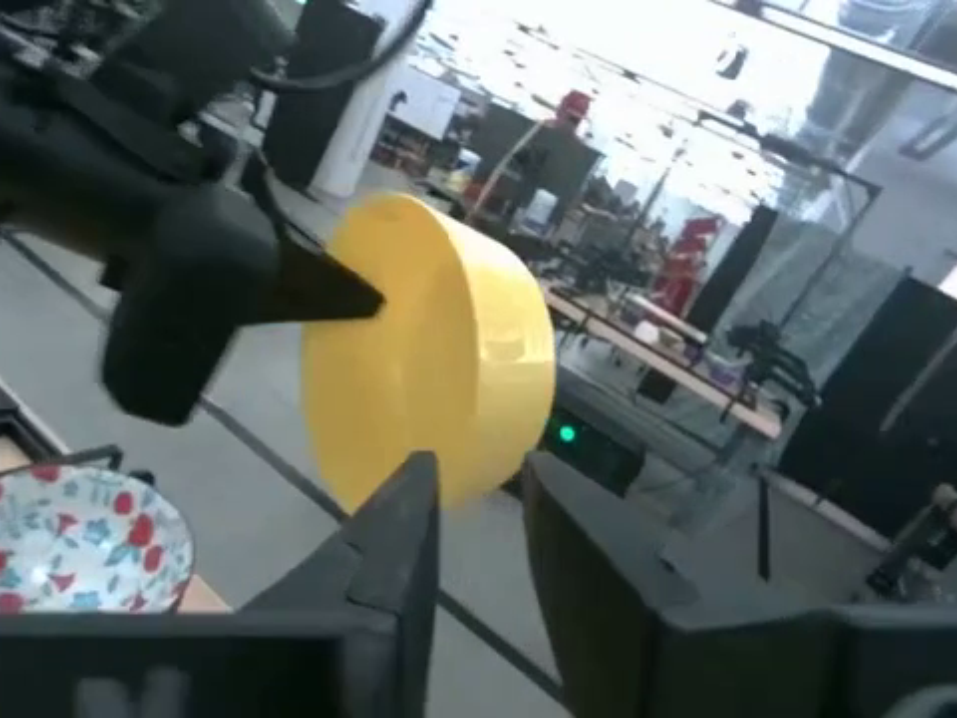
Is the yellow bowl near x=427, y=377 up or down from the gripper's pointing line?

Down

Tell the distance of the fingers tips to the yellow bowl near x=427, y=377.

Approx. 138 mm

